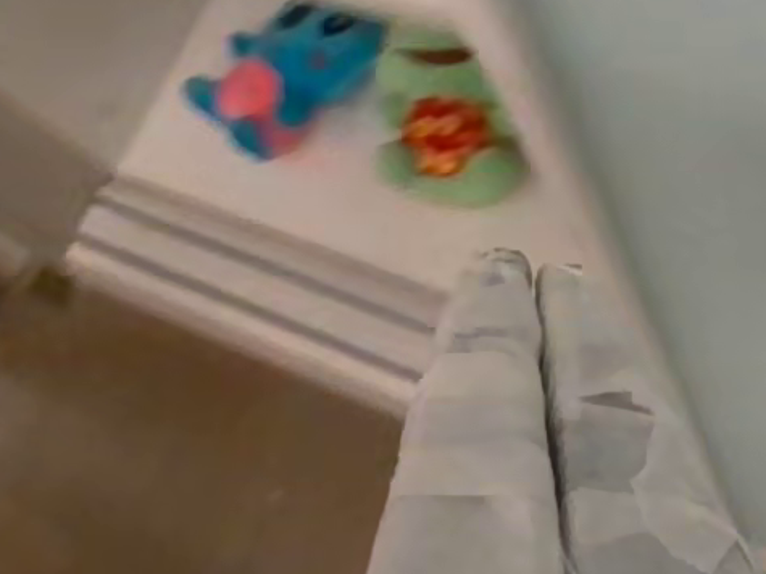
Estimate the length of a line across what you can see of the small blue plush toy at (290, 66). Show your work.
True size: about 9.3 cm
Edges: (258, 30), (326, 106)
Size in pixels = sqrt((326 - 258)^2 + (106 - 30)^2) = 102 px
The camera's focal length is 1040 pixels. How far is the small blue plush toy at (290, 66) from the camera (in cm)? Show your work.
Distance from the camera = focal length * true size / size in pixels = 1040 * 9.3 / 102 = 94.8 cm
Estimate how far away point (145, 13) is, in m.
1.000
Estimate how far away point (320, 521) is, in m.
0.949
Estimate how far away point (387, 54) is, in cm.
87.6
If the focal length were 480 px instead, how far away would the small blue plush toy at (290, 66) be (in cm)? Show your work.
Distance from the camera = focal length * true size / size in pixels = 480 * 9.3 / 102 = 43.8 cm
